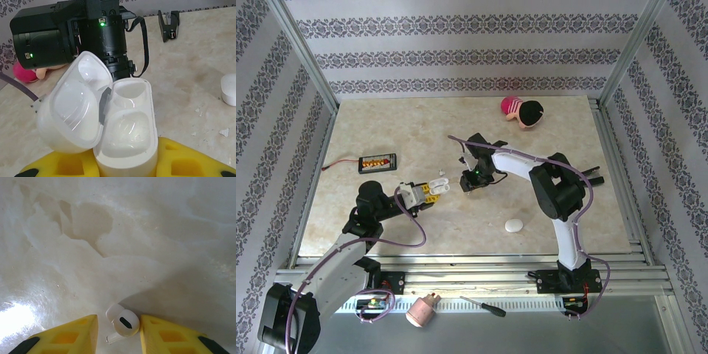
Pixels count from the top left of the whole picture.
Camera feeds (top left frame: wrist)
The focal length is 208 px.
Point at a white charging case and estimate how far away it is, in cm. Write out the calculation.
Pixel: (123, 142)
Endpoints: (59, 80), (156, 163)
Apparent size = √((156 - 59)² + (163 - 80)²) = 128 px
Physical size ≈ 4.3 cm
Depth = focal length × physical size / apparent size = 208 × 4.3 / 128 = 7.0 cm
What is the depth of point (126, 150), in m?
0.068
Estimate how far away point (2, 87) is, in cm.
61.4
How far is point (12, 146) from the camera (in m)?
0.399
